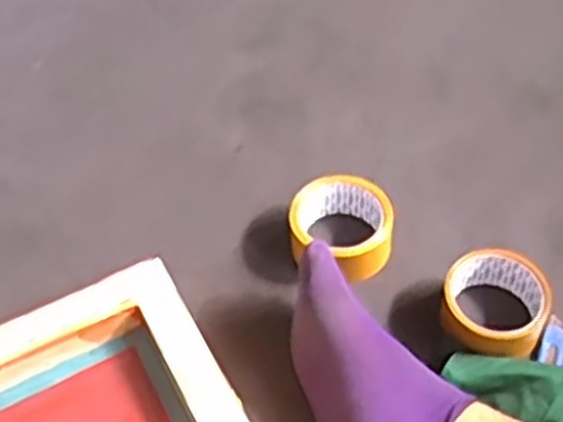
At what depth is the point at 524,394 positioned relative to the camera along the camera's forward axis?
641mm

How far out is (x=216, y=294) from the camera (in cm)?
75.1

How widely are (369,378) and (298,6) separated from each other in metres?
0.540

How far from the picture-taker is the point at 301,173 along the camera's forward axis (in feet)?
2.739

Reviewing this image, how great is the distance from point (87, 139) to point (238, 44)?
216 mm

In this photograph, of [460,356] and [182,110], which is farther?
[182,110]

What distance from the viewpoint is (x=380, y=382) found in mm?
617

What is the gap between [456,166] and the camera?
81.7cm

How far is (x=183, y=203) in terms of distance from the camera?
2.660 feet

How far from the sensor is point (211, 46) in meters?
0.954

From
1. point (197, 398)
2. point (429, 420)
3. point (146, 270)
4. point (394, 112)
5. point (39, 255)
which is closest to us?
point (429, 420)

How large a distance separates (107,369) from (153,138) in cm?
26.8

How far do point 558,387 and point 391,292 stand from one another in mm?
172

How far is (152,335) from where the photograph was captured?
0.691 meters

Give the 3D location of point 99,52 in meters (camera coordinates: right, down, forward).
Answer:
(-0.207, -0.181, 0.936)

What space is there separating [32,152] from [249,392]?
358 mm

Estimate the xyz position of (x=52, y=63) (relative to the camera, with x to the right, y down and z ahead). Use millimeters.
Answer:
(-257, -166, 930)

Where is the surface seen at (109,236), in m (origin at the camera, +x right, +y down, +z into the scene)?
(-0.162, 0.024, 0.789)

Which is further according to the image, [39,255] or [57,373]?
[39,255]

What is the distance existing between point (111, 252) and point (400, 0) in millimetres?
481

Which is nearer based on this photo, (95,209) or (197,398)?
(197,398)

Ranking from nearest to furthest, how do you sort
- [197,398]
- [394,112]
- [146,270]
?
[197,398] → [146,270] → [394,112]

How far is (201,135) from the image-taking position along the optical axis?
0.865m
